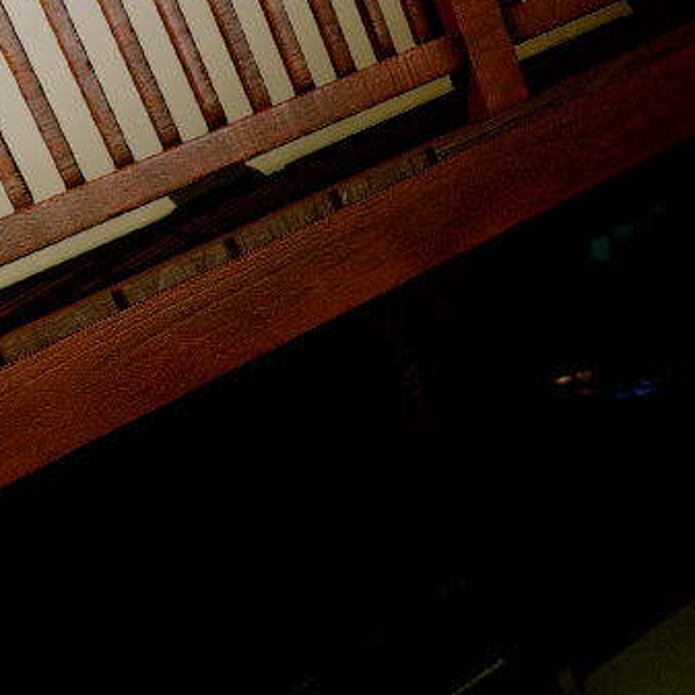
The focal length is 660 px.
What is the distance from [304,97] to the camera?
43.3 inches

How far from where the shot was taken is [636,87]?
1.35 metres

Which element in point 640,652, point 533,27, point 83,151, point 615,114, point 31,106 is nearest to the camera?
point 31,106

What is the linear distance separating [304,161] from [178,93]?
0.55 m

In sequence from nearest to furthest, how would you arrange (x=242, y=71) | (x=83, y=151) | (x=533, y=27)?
(x=242, y=71)
(x=533, y=27)
(x=83, y=151)

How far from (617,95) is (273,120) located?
2.35 feet

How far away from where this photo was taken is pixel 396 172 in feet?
3.86

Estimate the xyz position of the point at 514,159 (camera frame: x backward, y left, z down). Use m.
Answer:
(-1.27, -0.31, -0.37)

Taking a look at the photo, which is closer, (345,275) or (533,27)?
(345,275)

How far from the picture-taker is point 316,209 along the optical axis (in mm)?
1130

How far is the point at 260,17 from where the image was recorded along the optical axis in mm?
2443

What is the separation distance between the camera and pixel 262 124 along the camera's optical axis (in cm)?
108

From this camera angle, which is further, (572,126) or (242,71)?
(572,126)

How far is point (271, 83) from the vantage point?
2507 mm

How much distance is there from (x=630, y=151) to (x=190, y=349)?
96 centimetres

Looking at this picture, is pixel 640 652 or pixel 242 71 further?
pixel 640 652

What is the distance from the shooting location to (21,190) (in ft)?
3.17

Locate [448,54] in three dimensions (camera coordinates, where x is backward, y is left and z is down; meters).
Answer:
(-1.19, -0.18, -0.55)

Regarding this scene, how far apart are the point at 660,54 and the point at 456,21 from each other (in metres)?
0.46

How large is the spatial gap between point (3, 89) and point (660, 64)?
204 centimetres

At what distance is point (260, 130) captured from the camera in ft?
3.54

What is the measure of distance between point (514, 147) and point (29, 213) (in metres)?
0.88

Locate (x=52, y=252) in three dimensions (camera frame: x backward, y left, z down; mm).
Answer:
(-2307, 1098, -358)
